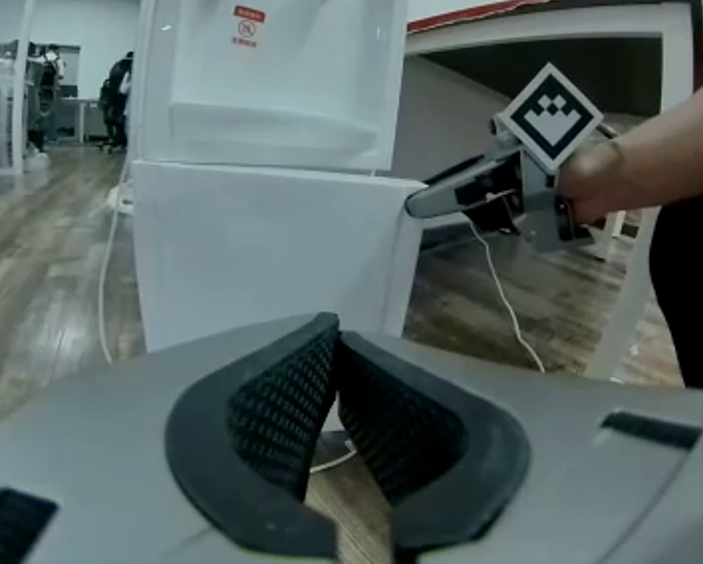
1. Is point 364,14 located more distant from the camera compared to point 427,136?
no
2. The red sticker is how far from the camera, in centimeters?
21.9
